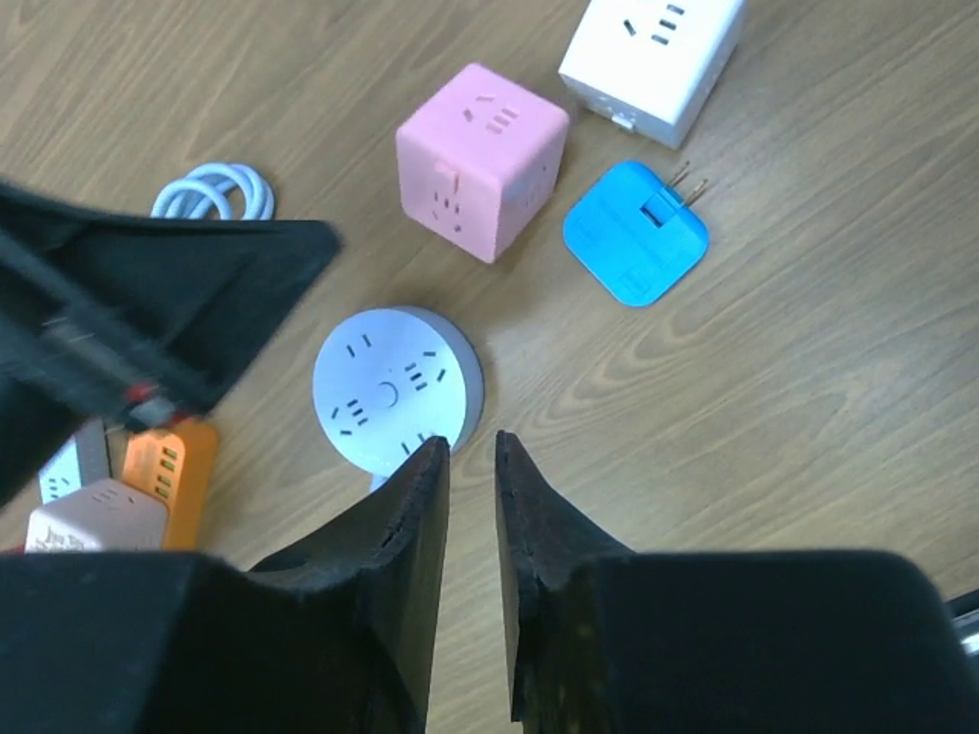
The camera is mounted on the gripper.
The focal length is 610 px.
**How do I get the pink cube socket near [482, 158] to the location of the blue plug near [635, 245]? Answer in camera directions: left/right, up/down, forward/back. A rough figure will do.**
right by 8 cm, down by 3 cm, forward by 5 cm

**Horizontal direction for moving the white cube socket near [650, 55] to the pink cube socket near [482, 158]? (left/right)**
left

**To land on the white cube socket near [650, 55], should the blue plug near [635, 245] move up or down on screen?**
up

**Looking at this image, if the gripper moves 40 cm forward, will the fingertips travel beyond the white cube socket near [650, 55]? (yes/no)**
yes

